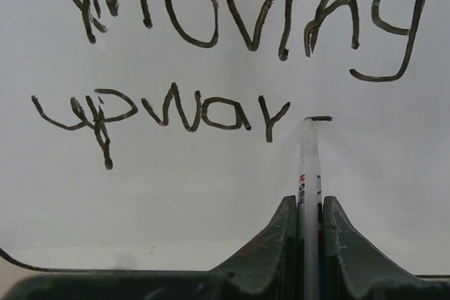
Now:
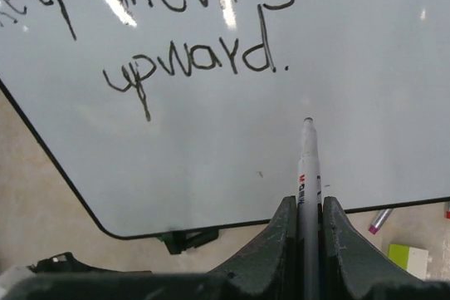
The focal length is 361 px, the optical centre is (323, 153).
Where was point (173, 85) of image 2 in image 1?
[160, 136]
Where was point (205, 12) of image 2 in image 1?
[248, 58]
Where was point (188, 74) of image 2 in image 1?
[191, 128]
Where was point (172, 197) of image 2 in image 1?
[127, 244]
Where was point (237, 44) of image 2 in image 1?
[285, 109]
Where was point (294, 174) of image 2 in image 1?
hidden
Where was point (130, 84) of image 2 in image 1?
[84, 123]
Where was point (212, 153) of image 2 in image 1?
[200, 213]
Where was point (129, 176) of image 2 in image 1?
[64, 218]
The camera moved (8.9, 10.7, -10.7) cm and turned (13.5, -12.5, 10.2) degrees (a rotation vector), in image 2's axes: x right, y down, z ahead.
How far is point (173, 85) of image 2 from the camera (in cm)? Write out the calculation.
Match in image 1: (160, 136)
Lens distortion: small
With the camera's turn undone = (160, 136) rotated by (-13.5, 12.5, -10.2) degrees = (252, 241)
Shift in y = 241 - 85 = 156 px
Pixels from centre = 241 - 153 = 88 px
Depth = (focal length * move down - pixels from centre * move ahead) / shift = (361 * 10.7 - 88 * (-10.7)) / 156 = (3862.7 - (-941.6)) / 156 = 4804.3 / 156 = 30.8 cm
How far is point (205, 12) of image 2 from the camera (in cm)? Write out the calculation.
Match in image 1: (248, 58)
Lens distortion: small
With the camera's turn undone = (248, 58) rotated by (-13.5, 12.5, -10.2) degrees = (321, 153)
Shift in y = 153 - 12 = 141 px
Pixels from centre = 153 - 153 = 0 px
Depth = (focal length * move down - pixels from centre * move ahead) / shift = (361 * 10.7 - 0 * (-10.7)) / 141 = (3862.7 - 0) / 141 = 3862.7 / 141 = 27.4 cm
